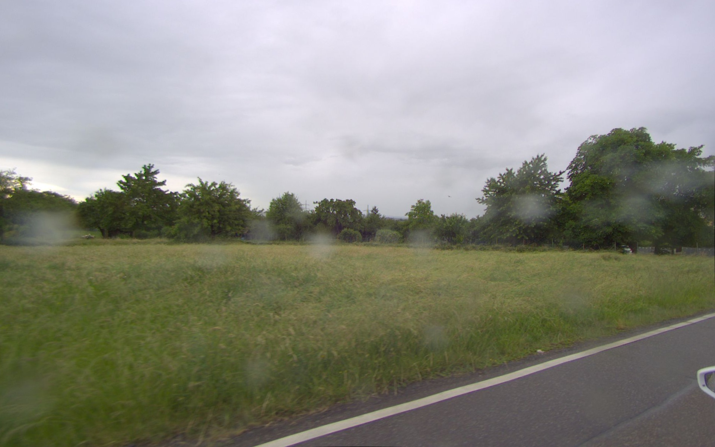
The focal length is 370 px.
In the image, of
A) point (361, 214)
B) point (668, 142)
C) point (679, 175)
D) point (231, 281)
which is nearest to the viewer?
point (231, 281)

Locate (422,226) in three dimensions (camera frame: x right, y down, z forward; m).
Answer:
(9.40, 0.02, 55.30)

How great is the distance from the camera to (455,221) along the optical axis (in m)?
35.7

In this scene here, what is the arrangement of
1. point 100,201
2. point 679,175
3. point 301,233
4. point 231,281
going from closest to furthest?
point 231,281 → point 679,175 → point 100,201 → point 301,233

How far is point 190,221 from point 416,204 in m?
30.8

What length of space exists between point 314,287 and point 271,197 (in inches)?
2180

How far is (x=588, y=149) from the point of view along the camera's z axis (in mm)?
31007

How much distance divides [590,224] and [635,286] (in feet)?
87.1

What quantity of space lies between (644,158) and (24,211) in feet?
184

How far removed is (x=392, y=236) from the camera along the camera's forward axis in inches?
1918

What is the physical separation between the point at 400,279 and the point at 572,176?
98.8 feet

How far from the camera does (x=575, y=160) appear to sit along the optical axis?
111ft

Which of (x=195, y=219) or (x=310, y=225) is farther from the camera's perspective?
(x=310, y=225)

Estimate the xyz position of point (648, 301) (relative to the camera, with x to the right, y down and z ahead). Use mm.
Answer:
(5798, 1451, 7368)

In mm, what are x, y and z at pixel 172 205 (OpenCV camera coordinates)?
(-22302, -2374, 43491)

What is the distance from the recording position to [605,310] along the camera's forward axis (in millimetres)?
6713

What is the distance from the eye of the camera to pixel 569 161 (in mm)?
34089

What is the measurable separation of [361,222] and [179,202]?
83.6 feet

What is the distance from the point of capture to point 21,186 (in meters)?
37.1

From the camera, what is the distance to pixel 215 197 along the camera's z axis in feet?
126

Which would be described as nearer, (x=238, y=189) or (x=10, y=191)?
(x=10, y=191)

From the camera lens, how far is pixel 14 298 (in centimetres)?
580

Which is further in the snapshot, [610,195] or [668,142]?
[668,142]
